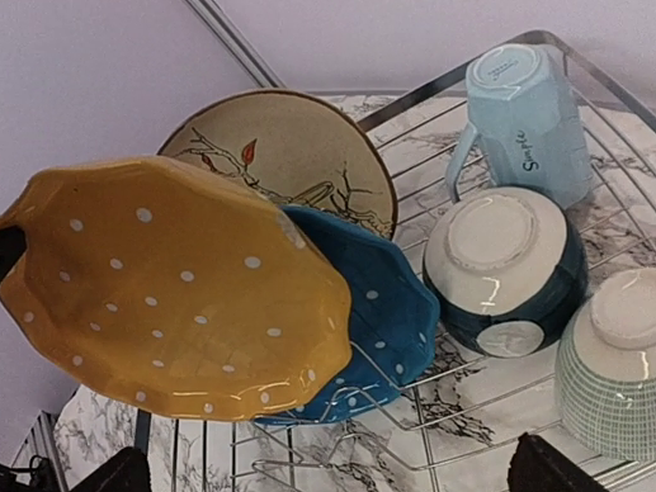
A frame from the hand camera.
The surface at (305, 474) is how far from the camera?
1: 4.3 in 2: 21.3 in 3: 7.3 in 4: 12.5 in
4
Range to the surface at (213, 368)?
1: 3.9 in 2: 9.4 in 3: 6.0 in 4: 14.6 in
2
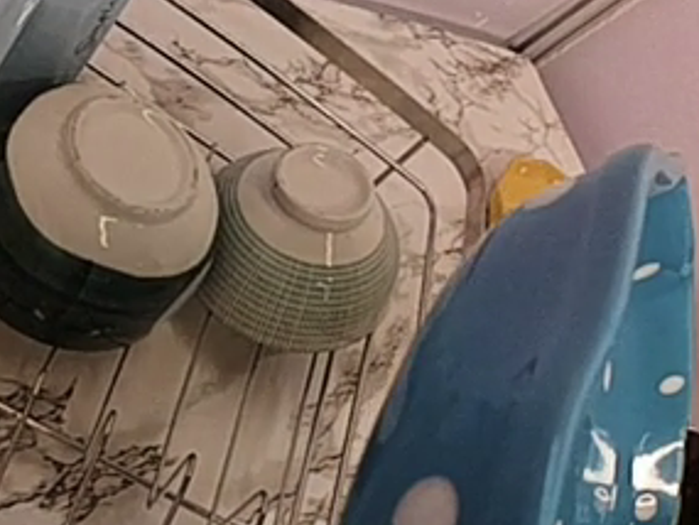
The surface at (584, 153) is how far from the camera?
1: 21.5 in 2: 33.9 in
2
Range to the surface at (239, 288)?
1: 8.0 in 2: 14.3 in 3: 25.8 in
2
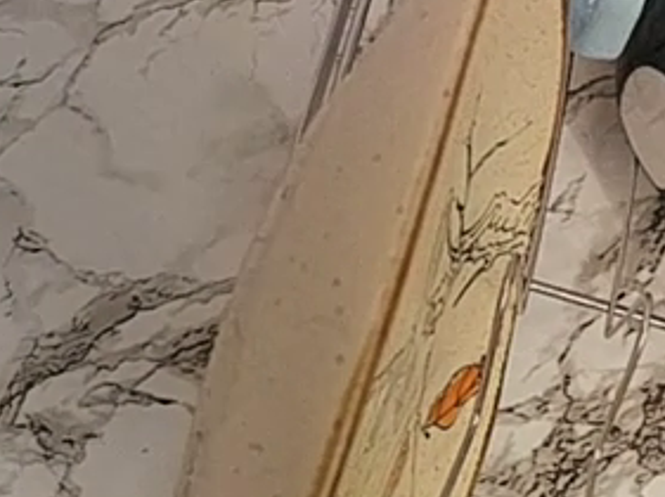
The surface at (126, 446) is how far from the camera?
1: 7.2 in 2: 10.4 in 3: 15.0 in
2
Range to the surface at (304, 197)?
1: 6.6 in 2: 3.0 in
2
